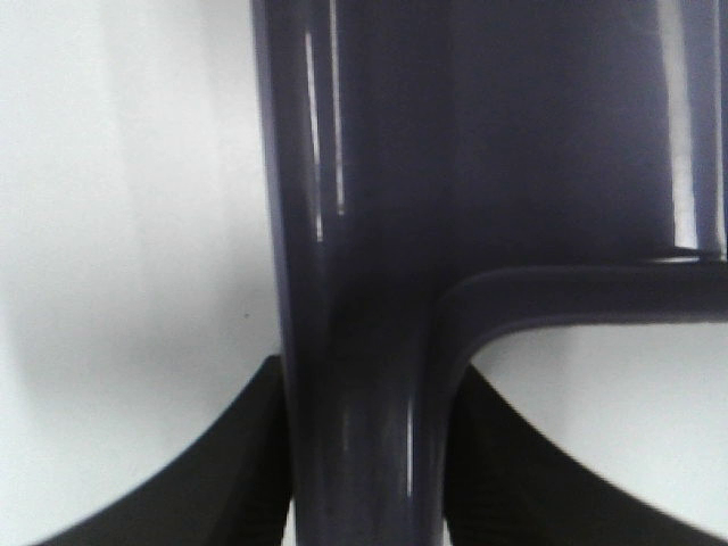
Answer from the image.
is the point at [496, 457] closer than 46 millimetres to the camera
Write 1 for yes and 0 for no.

0

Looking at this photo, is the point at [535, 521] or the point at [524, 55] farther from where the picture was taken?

point at [524, 55]

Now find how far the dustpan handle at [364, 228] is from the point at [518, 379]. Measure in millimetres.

52

